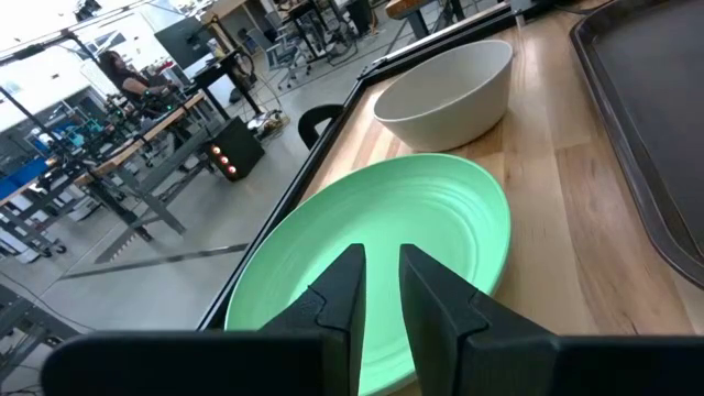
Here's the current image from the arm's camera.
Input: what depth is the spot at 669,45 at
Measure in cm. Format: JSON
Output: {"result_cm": 33.2}
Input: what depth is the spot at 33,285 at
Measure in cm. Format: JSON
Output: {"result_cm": 366.8}
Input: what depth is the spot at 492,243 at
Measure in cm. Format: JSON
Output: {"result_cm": 24.6}
